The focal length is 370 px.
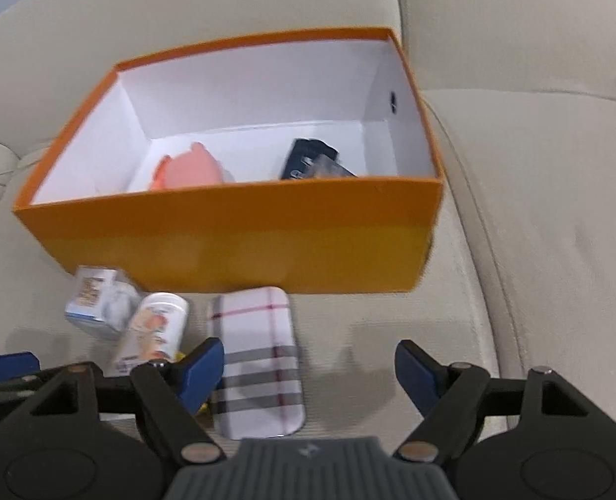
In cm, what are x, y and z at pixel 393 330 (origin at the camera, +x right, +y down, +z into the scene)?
(6.0, 5.7, 25.3)

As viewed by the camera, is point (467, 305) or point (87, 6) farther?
point (87, 6)

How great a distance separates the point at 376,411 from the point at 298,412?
0.167 ft

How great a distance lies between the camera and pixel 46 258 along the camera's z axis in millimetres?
337

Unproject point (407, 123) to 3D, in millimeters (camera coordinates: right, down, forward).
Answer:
(77, -99, 270)

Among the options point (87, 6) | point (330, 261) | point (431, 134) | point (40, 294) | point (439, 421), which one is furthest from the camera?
point (87, 6)

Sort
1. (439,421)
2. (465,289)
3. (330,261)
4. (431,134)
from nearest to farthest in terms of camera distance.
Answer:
(439,421)
(431,134)
(330,261)
(465,289)

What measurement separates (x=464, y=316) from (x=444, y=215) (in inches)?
3.92

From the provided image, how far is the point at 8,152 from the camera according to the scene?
54.3 cm

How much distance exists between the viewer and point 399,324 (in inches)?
10.03

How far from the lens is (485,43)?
42.9cm

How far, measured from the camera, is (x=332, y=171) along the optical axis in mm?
277

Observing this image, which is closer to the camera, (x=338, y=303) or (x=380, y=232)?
(x=380, y=232)

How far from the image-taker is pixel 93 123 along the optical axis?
30.1cm

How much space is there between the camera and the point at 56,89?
1.576ft

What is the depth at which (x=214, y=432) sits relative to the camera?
0.214 meters

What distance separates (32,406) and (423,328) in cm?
24.0

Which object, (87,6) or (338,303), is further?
(87,6)

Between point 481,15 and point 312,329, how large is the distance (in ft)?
1.582

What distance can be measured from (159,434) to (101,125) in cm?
34.8

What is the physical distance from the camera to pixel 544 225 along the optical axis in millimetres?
290

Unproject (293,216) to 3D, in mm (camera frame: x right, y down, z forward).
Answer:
(-8, -18, 202)

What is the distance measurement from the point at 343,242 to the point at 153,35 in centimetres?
45.4
